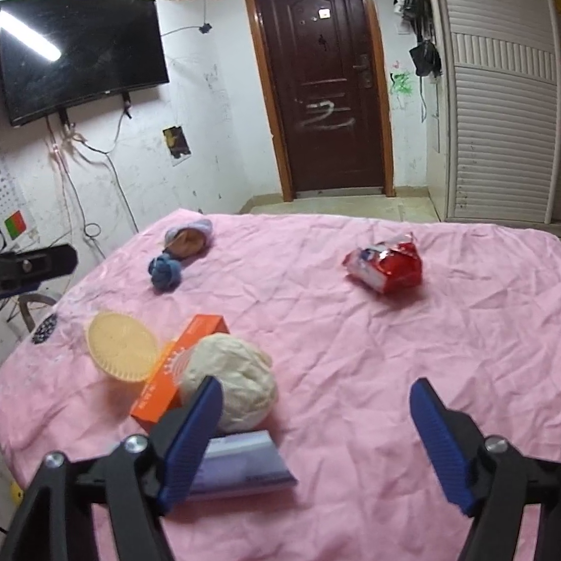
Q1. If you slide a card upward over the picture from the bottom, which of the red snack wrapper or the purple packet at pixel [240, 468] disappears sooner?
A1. the purple packet

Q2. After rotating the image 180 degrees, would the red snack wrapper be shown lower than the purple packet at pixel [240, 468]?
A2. yes

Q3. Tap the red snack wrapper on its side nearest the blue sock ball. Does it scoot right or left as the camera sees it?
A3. right

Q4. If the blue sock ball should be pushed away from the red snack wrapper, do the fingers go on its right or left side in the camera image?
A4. right

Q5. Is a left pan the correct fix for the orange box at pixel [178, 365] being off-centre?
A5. yes

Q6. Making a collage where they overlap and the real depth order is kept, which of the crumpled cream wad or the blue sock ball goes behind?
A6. the blue sock ball

